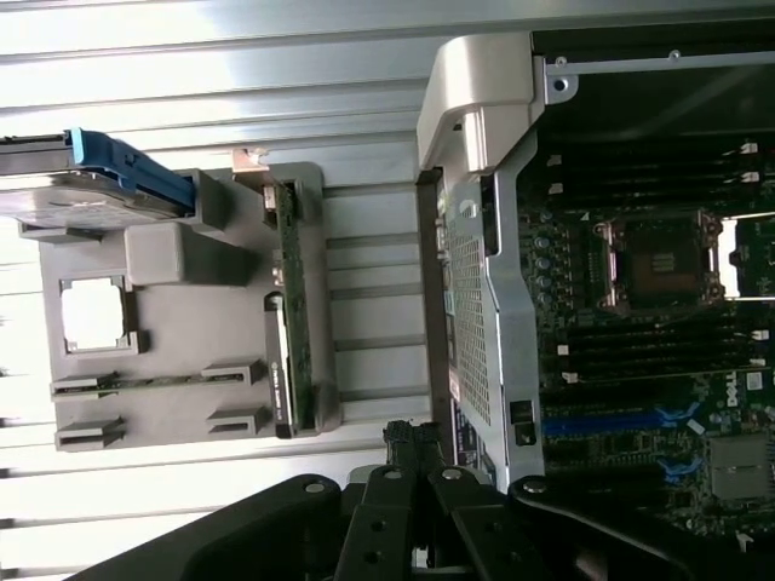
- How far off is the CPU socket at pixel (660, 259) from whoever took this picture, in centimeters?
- 35.5 centimeters
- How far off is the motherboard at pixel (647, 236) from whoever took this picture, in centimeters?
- 35.4 centimeters
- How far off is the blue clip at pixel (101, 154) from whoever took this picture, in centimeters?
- 21.3 centimeters
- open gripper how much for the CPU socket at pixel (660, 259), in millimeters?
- 83 millimeters
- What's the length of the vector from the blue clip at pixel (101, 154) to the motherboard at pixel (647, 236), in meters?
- 0.354 meters
